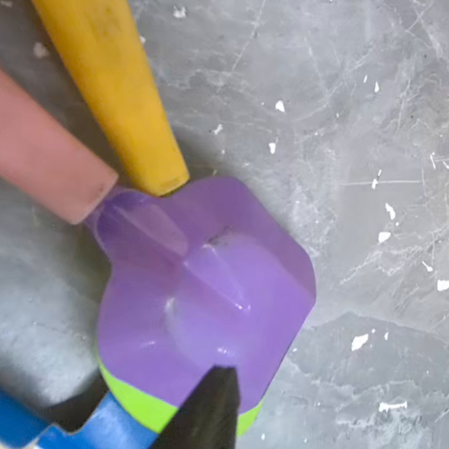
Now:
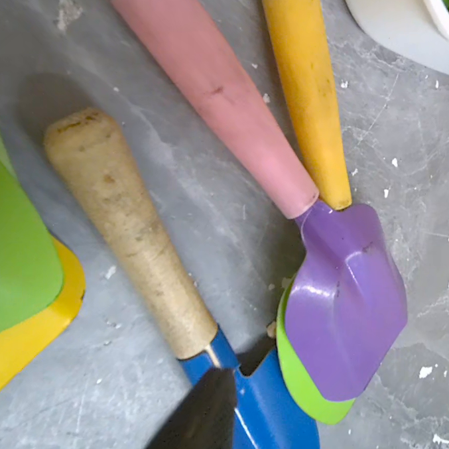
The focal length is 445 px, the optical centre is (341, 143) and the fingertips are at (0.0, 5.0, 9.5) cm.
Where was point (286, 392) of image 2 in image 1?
[146, 429]
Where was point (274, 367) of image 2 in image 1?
[117, 408]
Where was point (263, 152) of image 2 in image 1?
out of view
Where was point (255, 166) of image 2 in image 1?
out of view
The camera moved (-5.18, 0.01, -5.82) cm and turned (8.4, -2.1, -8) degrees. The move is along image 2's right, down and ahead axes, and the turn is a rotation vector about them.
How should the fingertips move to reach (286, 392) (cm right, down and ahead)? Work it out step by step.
Match in image 1: (146, 429)
Lens distortion: small
Without the rotation = (146, 429) rotated by (-8.4, 2.1, 8) degrees = (99, 491)
Disparity in x = 99 − 286 = -187 px
Pixels from centre = 99 − 341 = -242 px
Depth = (focal length × move right − pixels from centre × move ahead) / disparity = (445 × (-5.18) − (-242) × (-5.82)) / (-187) = (-2305.1 − 1408.44) / (-187) = -3713.54 / (-187) = 19.9 cm
Right of the camera ≈ -2.4 cm
Down from the camera ≈ 10.5 cm
Offset = (right, down, depth) − fingertips = (-2.4, 10.5, 19.9) − (0.0, 5.0, 9.5) = (-2.4, 5.5, 10.4) cm
Between the fingers? no
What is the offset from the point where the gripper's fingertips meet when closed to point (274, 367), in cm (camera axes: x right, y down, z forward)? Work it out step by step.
Match in image 1: (117, 408)
Lens distortion: small
Without the rotation = (117, 408) rotated by (-8.4, 2.1, 8) degrees = (74, 461)
Disparity in x = 74 − 274 = -200 px
Pixels from centre = 74 − 341 = -267 px
Depth = (focal length × move right − pixels from centre × move ahead) / disparity = (445 × (-5.18) − (-267) × (-5.82)) / (-200) = (-2305.1 − 1553.94) / (-200) = -3859.04 / (-200) = 19.3 cm
Right of the camera ≈ -2.9 cm
Down from the camera ≈ 9.2 cm
Offset = (right, down, depth) − fingertips = (-2.9, 9.2, 19.3) − (0.0, 5.0, 9.5) = (-2.9, 4.2, 9.8) cm
Between the fingers? no
